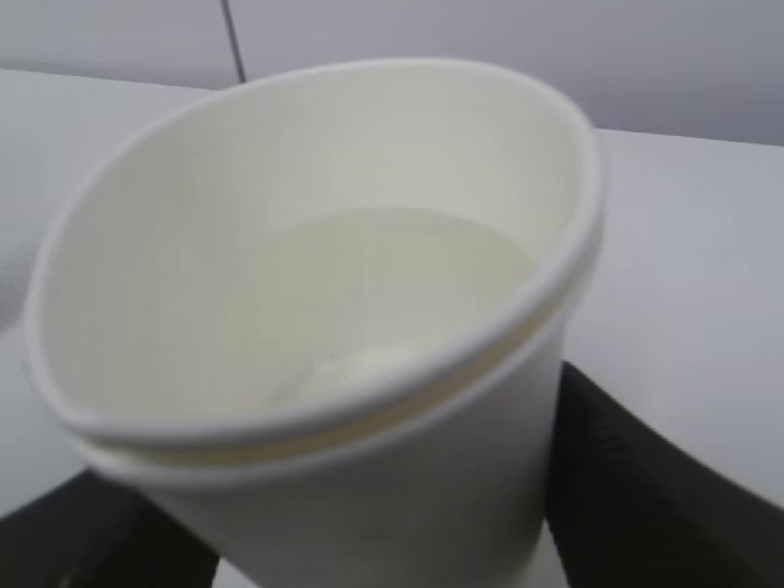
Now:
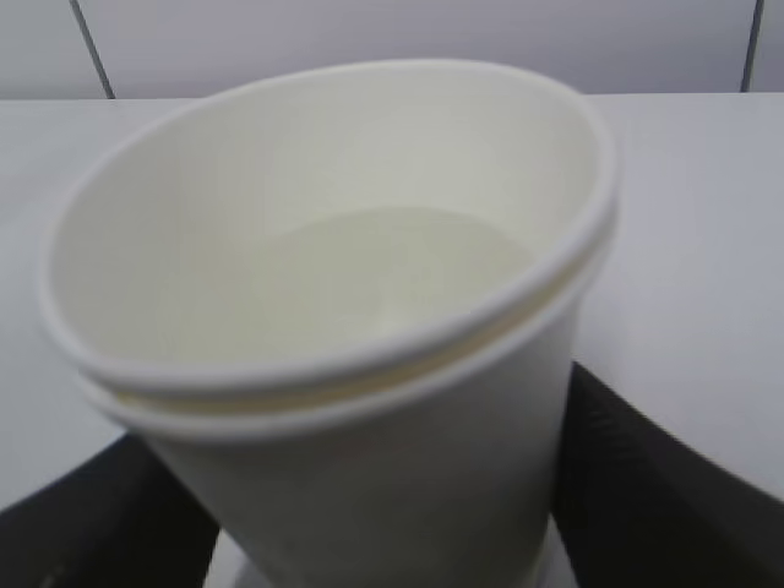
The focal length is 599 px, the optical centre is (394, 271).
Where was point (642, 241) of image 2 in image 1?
[766, 318]
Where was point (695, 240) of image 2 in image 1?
out of view
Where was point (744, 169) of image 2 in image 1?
out of view
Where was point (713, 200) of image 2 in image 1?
out of view
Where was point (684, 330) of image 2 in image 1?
out of view
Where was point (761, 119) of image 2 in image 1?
out of view
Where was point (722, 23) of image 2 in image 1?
out of view
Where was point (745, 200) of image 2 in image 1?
out of view
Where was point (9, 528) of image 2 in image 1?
on the gripper
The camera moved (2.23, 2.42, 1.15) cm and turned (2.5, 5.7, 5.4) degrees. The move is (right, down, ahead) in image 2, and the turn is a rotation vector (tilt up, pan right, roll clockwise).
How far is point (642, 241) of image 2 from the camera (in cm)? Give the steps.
In image 1: (766, 318)
Lens distortion: small
Without the rotation = (766, 318) rotated by (-2.5, -5.7, -5.4) degrees = (693, 310)
Disparity in y = 310 - 241 = 69 px
Pixels from centre = 310 - 271 = 39 px
Depth = (focal length * move down - pixels from centre * move ahead) / disparity = (599 * 2.42 - 39 * 1.15) / 69 = (1449.58 - 44.85) / 69 = 1404.73 / 69 = 20.4 cm
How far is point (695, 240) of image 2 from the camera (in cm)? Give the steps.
In image 1: out of view, so can't triangulate
Depth by eye ~ 20.0 cm
